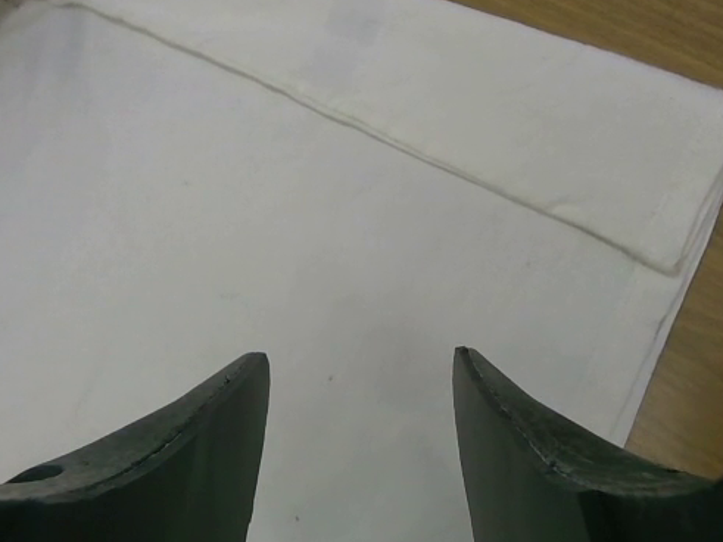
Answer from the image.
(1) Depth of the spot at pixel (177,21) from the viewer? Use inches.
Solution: about 13.3 inches
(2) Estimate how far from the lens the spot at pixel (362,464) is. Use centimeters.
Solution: about 26.6 centimeters
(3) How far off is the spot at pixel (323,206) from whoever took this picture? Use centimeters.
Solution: about 29.6 centimeters
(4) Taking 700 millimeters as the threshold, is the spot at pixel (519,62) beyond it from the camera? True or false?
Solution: false
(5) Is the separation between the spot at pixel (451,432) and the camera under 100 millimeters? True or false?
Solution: false
